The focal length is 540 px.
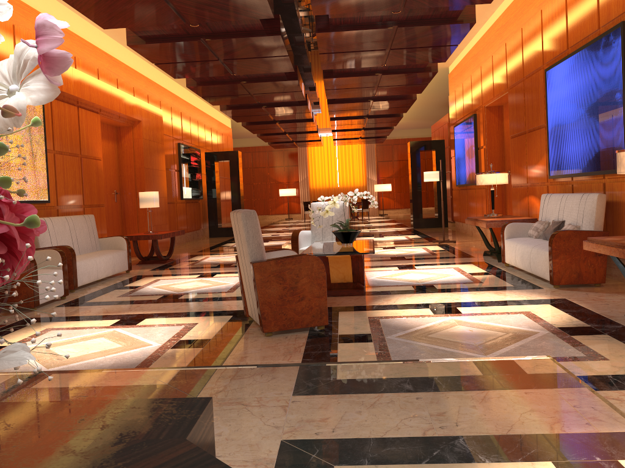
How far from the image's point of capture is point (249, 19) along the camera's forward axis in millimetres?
6701

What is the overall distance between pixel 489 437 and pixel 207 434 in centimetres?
34

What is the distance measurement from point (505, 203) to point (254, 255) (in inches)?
304

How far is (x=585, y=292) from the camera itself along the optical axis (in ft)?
16.9

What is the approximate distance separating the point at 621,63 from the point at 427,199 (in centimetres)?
2181

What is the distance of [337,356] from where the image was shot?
350 centimetres

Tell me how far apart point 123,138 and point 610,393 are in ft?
33.0

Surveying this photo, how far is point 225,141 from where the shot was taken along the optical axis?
1947 centimetres

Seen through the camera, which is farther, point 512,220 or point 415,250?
point 415,250

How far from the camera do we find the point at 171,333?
432 cm

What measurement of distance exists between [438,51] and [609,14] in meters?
3.36

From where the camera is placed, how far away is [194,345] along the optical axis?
3918mm

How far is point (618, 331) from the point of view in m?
3.75

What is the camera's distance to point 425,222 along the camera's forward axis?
1542 cm

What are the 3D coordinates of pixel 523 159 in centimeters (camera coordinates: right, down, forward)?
(325, -82, 830)

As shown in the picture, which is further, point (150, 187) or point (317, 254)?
point (150, 187)

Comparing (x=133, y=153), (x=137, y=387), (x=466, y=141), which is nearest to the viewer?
(x=137, y=387)

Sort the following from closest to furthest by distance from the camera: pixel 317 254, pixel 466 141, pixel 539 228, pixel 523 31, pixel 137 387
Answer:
pixel 137 387
pixel 317 254
pixel 539 228
pixel 523 31
pixel 466 141

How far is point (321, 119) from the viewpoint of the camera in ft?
71.8

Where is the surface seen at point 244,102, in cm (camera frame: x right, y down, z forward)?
(-156, -252, 1239)

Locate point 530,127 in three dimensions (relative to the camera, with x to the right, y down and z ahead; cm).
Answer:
(321, -126, 795)

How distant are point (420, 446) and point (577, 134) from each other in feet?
21.3

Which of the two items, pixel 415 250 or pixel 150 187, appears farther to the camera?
pixel 150 187
